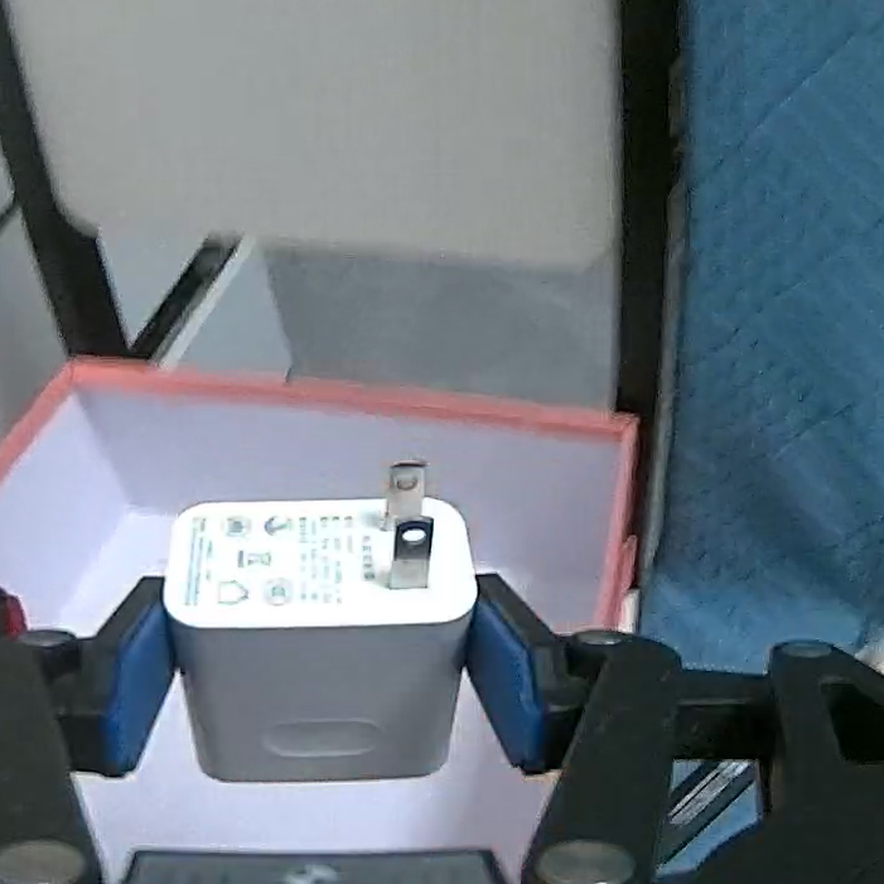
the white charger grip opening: 1.7 inches
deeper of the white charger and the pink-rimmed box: the pink-rimmed box
